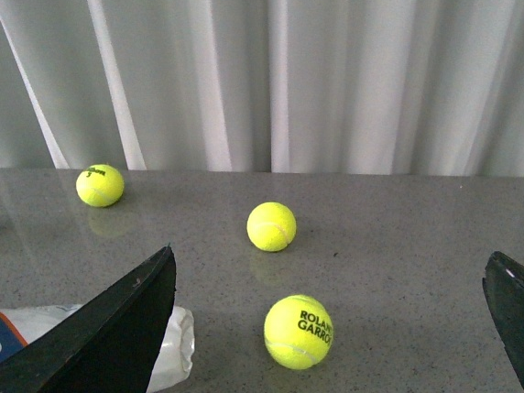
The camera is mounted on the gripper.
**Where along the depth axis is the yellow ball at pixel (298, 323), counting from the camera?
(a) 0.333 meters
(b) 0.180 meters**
(a)

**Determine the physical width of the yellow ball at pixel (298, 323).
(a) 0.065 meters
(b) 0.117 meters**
(a)

